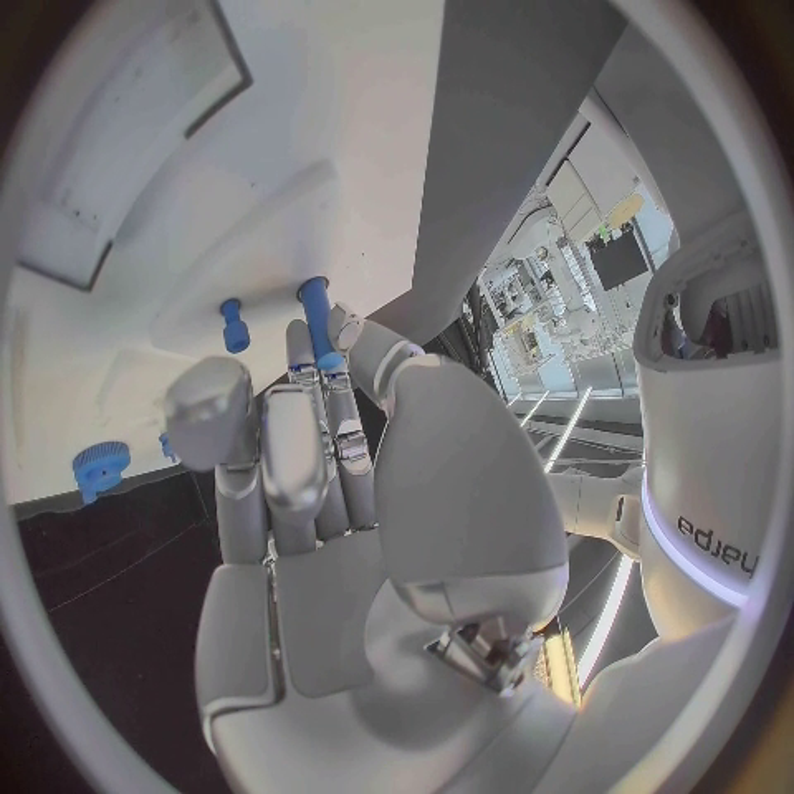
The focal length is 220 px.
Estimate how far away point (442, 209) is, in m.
0.141
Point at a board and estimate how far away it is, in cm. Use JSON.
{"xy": [248, 184], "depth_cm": 5.6}
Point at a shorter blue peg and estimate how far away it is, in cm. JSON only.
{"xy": [234, 323], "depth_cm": 9.3}
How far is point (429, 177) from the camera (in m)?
0.106
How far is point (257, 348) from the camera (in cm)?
15.1
